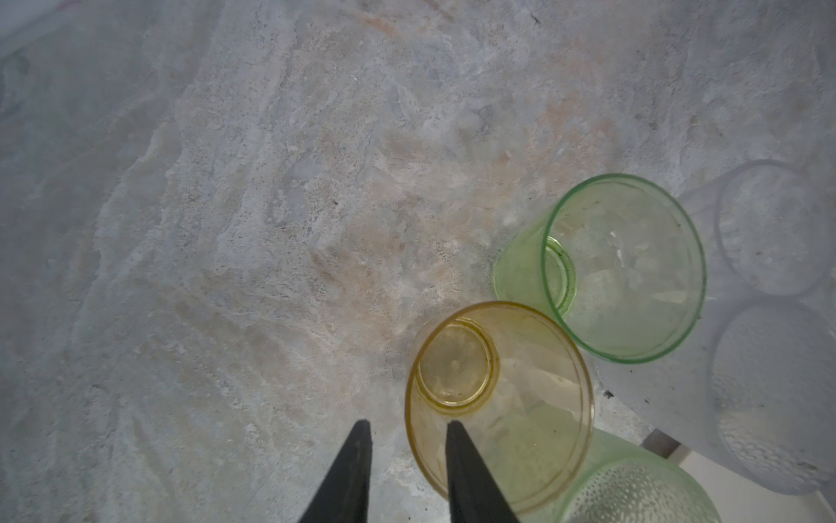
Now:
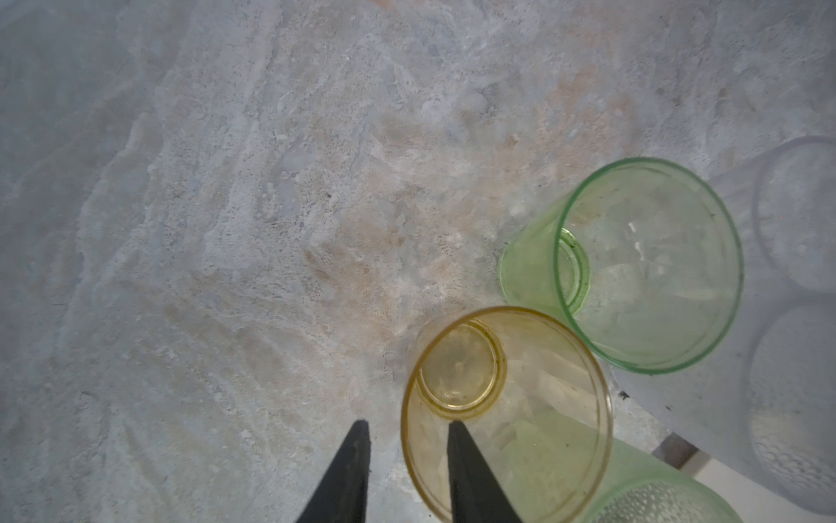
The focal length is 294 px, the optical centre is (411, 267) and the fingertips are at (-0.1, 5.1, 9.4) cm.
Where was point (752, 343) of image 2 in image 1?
[714, 337]
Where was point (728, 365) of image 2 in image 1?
[695, 358]
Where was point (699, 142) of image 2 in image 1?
[674, 163]
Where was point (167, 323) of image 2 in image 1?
[178, 320]
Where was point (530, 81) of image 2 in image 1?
[521, 104]
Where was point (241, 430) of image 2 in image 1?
[246, 424]
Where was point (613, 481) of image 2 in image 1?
[594, 461]
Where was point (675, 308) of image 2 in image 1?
[651, 309]
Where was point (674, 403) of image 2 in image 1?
[651, 396]
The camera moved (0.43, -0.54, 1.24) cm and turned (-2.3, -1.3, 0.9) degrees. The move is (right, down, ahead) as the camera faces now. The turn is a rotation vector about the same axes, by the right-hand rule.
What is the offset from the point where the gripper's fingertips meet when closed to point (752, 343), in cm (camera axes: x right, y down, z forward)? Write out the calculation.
Same point in image 1: (714, 337)
Lens distortion: small
Corrected for the turn = (714, 337) rotated by (2.3, 1.3, -0.9) degrees = (726, 321)
Shift in x = 726 - 752 = -26 px
Pixels from centre = 726 - 411 = 315 px
Depth = (focal length * move right - pixels from centre * move ahead) / shift = (294 * 0.43 - 315 * 1.24) / (-26) = (126.42 - 390.6) / (-26) = -264.18 / (-26) = 10.2 cm
Right of the camera ≈ 11.9 cm
Down from the camera ≈ 2.5 cm
From the fingertips = (right, down, depth) - fingertips = (11.9, 2.5, 10.2) - (-0.1, 5.1, 9.4) = (12.0, -2.6, 0.8) cm
Between the fingers? no
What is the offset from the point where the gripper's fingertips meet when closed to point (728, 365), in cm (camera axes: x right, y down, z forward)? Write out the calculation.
Same point in image 1: (695, 358)
Lens distortion: small
Corrected for the turn = (695, 358) rotated by (2.3, 1.3, -0.9) degrees = (706, 343)
Shift in x = 706 - 728 = -22 px
Pixels from centre = 706 - 411 = 295 px
Depth = (focal length * move right - pixels from centre * move ahead) / shift = (294 * 0.43 - 295 * 1.24) / (-22) = (126.42 - 365.8) / (-22) = -239.38 / (-22) = 10.9 cm
Right of the camera ≈ 11.8 cm
Down from the camera ≈ 3.4 cm
From the fingertips = (right, down, depth) - fingertips = (11.8, 3.4, 10.9) - (-0.1, 5.1, 9.4) = (11.9, -1.7, 1.5) cm
Between the fingers? no
